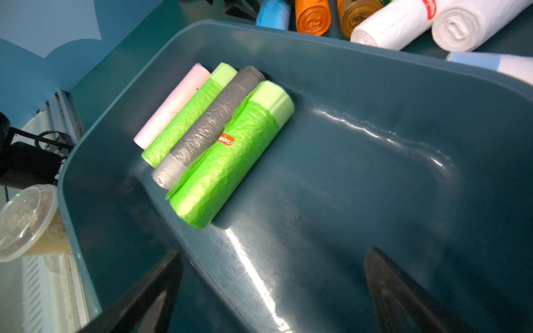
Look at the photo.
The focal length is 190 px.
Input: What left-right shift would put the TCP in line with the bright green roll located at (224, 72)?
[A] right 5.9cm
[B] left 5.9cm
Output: B
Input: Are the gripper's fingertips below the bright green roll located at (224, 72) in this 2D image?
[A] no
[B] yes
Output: B
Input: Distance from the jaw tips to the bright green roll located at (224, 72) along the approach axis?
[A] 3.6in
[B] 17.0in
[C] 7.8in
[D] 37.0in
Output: C
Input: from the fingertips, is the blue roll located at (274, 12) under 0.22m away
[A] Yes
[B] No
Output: B
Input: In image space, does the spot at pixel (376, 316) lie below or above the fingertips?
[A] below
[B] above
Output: A
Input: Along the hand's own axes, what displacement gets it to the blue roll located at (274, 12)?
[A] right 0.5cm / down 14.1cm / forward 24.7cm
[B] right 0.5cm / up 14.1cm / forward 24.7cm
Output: B
